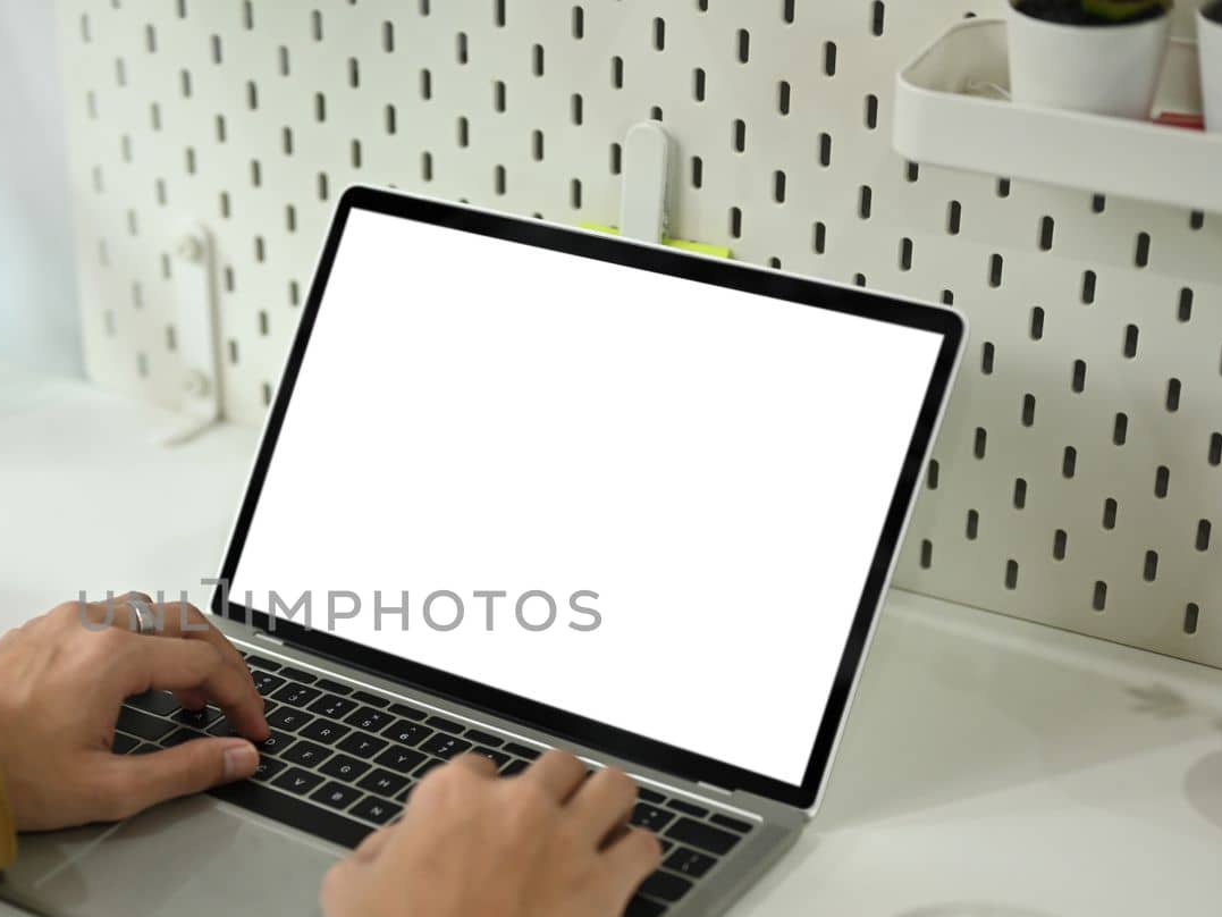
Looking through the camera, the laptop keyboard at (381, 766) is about 1.16 meters away.
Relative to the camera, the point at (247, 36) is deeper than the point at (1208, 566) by 0.18 meters.
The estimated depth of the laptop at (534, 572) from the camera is 1.21 meters.
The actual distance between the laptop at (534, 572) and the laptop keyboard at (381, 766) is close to 0.12 meters.
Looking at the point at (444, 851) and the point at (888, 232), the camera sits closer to the point at (444, 851).
